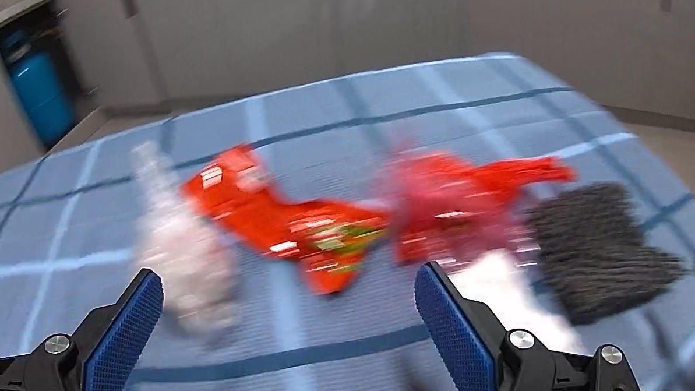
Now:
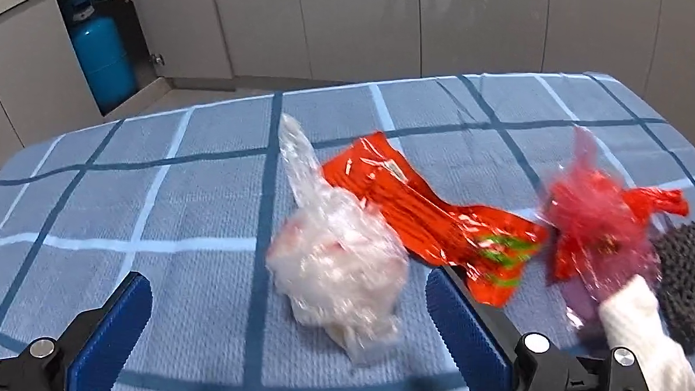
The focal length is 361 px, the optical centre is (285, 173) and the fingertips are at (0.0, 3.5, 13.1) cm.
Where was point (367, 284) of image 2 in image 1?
[196, 277]
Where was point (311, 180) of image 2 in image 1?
[158, 197]
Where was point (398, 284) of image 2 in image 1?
[224, 275]
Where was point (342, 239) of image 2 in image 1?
[177, 241]
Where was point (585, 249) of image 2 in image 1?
[428, 229]
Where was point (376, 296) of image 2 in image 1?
[204, 287]
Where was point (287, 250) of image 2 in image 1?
[142, 256]
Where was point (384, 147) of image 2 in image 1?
[245, 157]
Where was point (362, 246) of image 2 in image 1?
[193, 245]
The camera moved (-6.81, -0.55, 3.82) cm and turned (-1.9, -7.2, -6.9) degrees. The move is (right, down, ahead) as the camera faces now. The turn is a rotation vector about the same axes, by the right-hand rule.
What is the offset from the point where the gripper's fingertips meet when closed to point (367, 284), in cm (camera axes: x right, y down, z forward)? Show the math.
Match in image 1: (196, 277)
Lens distortion: too large to triangulate
Estimated depth ~ 14.3 cm
Right of the camera ~ 3.4 cm
Down from the camera ~ 4.6 cm
From the fingertips = (right, down, depth) - fingertips = (3.4, 4.6, 14.3) - (0.0, 3.5, 13.1) = (3.4, 1.1, 1.2) cm
Would closing now pinch that exact spot? maybe
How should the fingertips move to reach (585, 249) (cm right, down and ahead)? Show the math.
Match in image 1: (428, 229)
Lens distortion: too large to triangulate
Estimated depth ~ 15.0 cm
Right of the camera ~ 17.2 cm
Down from the camera ~ 4.3 cm
From the fingertips = (right, down, depth) - fingertips = (17.2, 4.3, 15.0) - (0.0, 3.5, 13.1) = (17.2, 0.8, 1.9) cm
Would closing now pinch that exact spot? no
